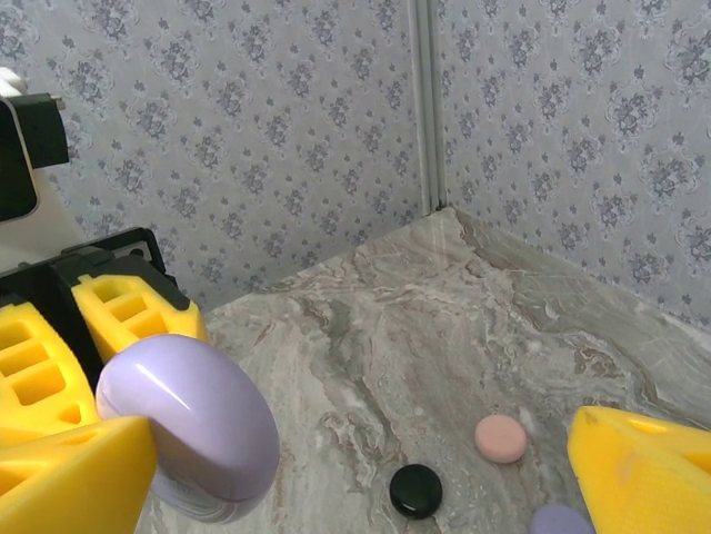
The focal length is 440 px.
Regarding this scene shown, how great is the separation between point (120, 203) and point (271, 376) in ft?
1.122

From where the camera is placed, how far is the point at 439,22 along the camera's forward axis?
0.734 meters

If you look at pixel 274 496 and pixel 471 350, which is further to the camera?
pixel 471 350

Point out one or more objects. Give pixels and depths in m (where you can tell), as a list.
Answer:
- charging case (194, 428): 0.089 m
- black disc (417, 491): 0.394 m
- lavender disc (558, 521)
- pink disc (501, 436): 0.426 m

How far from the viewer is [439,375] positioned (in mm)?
526

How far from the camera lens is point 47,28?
513 millimetres

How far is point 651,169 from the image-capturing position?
0.520 metres

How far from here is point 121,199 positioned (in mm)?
634

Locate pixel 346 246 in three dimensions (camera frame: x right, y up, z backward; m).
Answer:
(-0.022, 0.043, -0.879)

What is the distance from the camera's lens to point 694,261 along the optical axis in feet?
1.696

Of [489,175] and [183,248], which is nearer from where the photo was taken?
[183,248]

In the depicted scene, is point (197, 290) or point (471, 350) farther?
point (197, 290)

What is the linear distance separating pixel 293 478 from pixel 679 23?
612 millimetres

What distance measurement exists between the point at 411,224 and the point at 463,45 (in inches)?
12.58

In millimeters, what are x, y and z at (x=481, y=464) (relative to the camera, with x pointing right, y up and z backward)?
(123, -194, -425)

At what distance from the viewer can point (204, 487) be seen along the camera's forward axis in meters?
0.092

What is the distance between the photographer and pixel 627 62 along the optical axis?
0.499 meters

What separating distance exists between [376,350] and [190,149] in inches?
16.05
